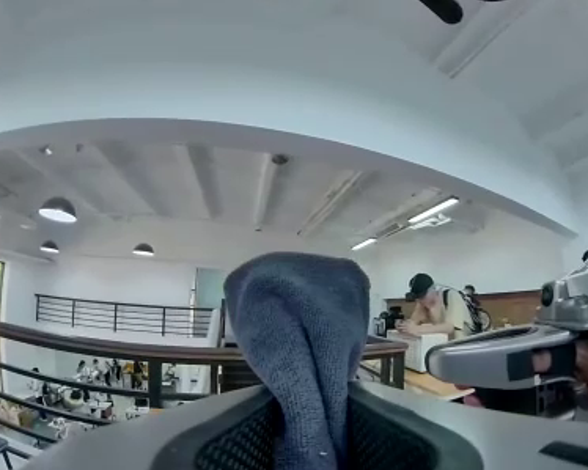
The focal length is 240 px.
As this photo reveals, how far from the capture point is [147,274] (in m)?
5.622

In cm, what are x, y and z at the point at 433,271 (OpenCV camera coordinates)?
(321.4, 77.3, 493.8)

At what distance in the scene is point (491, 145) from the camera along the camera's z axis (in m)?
1.798

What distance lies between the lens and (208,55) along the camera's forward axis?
1.375 meters

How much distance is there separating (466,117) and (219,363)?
105.55 inches

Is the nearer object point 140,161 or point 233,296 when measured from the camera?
point 233,296

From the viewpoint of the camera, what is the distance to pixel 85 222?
5.287m

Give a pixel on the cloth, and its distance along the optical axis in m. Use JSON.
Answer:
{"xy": [304, 389], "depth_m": 0.085}

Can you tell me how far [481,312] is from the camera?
1.583 metres

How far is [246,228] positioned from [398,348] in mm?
5861

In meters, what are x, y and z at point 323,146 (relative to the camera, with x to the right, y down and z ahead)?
(0.168, -0.523, 1.379)

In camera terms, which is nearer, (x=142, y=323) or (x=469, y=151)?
(x=469, y=151)

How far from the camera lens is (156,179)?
14.382 feet

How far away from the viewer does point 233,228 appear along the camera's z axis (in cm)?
651.7

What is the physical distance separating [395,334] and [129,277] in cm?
636.7

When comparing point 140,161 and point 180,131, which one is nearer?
point 180,131

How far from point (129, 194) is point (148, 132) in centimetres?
438.3

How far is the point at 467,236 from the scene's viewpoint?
4.196 meters
